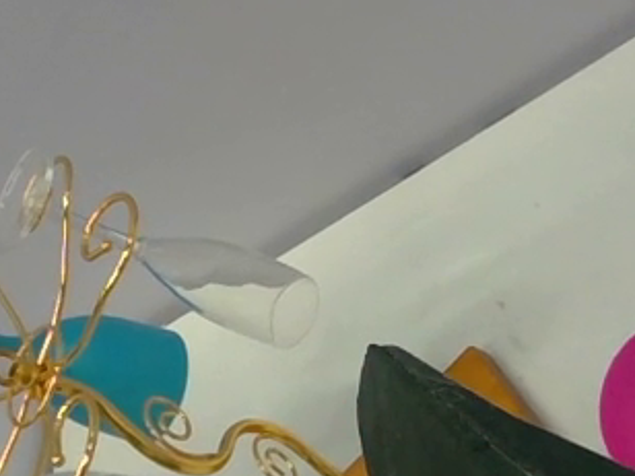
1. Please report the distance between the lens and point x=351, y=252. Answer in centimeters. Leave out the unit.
81.9
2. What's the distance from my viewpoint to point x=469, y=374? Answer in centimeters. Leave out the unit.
65.1
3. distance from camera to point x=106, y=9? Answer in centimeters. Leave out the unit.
63.0
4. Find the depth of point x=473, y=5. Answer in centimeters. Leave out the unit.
66.9
